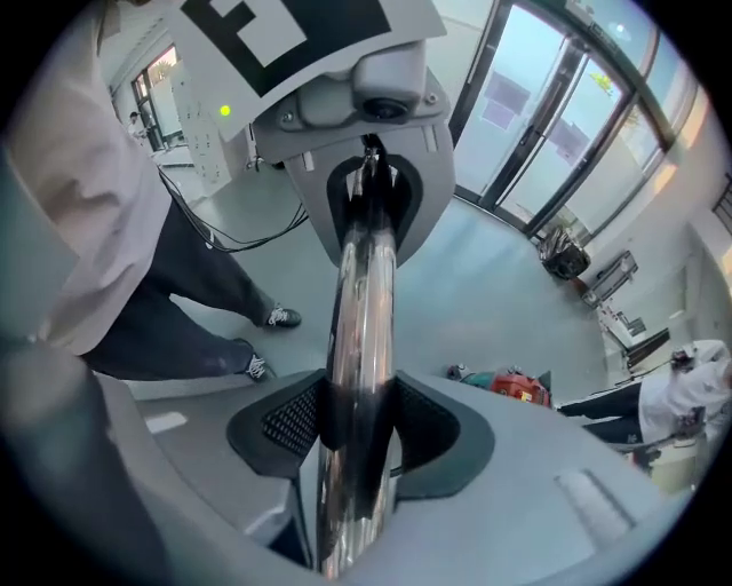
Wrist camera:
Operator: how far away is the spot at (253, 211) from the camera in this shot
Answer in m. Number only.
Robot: 1.267
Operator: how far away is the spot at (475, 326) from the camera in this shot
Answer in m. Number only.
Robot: 1.031
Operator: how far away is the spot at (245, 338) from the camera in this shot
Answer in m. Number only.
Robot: 0.775
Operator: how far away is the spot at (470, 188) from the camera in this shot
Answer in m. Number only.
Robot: 1.789
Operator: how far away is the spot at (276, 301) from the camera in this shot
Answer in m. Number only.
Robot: 0.898
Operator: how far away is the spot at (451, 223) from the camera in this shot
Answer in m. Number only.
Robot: 1.578
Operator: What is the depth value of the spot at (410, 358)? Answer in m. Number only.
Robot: 0.866
